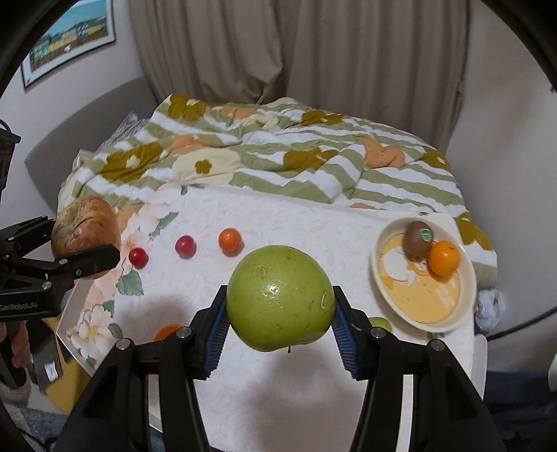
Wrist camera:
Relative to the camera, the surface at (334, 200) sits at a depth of 61.9 cm.
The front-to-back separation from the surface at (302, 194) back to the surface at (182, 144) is 25.6 cm.
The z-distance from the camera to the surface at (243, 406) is 18.8 cm.
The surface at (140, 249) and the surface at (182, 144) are 71.5 cm apart.
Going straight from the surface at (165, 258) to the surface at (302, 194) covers 38.7 cm.
